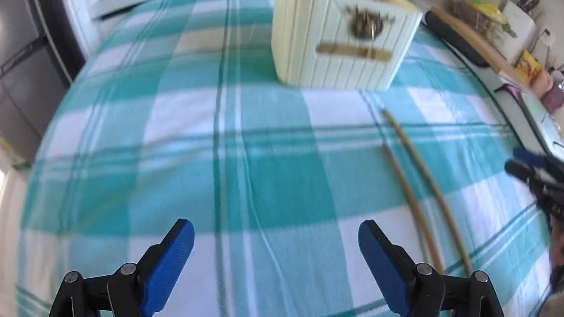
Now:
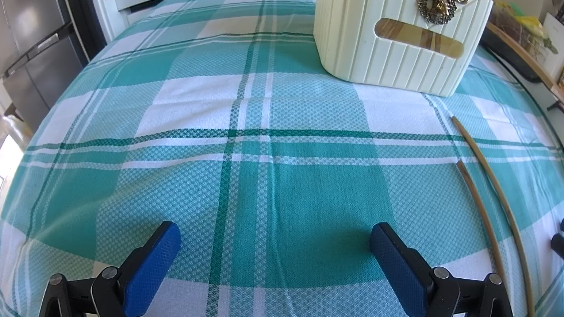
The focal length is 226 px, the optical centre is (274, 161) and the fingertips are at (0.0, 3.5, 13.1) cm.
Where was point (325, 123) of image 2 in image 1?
[279, 123]
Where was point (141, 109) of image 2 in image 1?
[143, 120]
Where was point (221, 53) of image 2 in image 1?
[198, 69]
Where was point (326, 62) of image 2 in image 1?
[280, 74]
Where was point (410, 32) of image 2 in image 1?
[345, 48]
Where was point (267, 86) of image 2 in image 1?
[236, 97]
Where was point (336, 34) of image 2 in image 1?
[286, 55]
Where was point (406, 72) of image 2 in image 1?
[343, 78]
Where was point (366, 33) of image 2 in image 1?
[309, 53]
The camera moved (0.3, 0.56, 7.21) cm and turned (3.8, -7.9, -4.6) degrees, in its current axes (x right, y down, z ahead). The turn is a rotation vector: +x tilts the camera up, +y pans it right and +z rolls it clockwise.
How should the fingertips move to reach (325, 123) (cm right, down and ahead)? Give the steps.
Same point in image 1: (279, 123)
Lens distortion: small
Corrected for the turn = (279, 123) rotated by (-3.8, 7.9, 4.6) degrees = (313, 140)
Disparity in y = 140 - 123 = 17 px
Pixels from centre = 140 - 161 = -21 px
Depth = (focal length * move down - pixels from centre * move ahead) / disparity = (226 * 0.56 - (-21) * 7.21) / 17 = (126.56 - (-151.41)) / 17 = 277.97 / 17 = 16.4 cm
Right of the camera = (x - centre x) * depth / focal length = (325 - 274) * 16.4 / 226 = 3.7 cm
Down from the camera = (y - centre y) * depth / focal length = (123 - 161) * 16.4 / 226 = -2.8 cm
Offset = (right, down, depth) - fingertips = (3.7, -2.8, 16.4) - (0.0, 3.5, 13.1) = (3.7, -6.3, 3.3) cm
Would closing now pinch that exact spot? no
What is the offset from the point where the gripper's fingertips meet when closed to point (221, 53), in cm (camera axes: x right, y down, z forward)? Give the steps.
Same point in image 1: (198, 69)
Lens distortion: large, but it mostly cancels out here
Corrected for the turn = (198, 69) rotated by (-3.8, 7.9, 4.6) degrees = (239, 85)
Disparity in y = 85 - 53 = 32 px
Pixels from centre = 85 - 161 = -76 px
Depth = (focal length * move down - pixels from centre * move ahead) / disparity = (226 * 0.56 - (-76) * 7.21) / 32 = (126.56 - (-547.96)) / 32 = 674.52 / 32 = 21.1 cm
Right of the camera: about -5.6 cm
Down from the camera: about -11.2 cm
Offset = (right, down, depth) - fingertips = (-5.6, -11.2, 21.1) - (0.0, 3.5, 13.1) = (-5.6, -14.7, 8.0) cm
Would closing now pinch that exact spot? no
